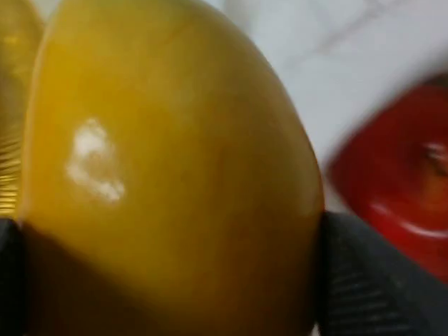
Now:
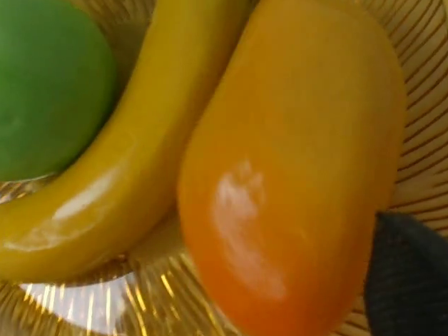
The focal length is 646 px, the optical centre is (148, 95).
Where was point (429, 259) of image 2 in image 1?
on the gripper
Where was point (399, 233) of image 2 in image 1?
on the gripper
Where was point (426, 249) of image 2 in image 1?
on the gripper
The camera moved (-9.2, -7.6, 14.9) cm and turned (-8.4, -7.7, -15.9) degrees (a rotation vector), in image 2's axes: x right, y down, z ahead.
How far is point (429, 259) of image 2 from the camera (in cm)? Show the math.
In image 1: it moves with the camera, so can't triangulate
Depth ≈ 9.4 cm
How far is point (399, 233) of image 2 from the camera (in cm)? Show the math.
In image 1: it moves with the camera, so can't triangulate
Depth ≈ 10.4 cm
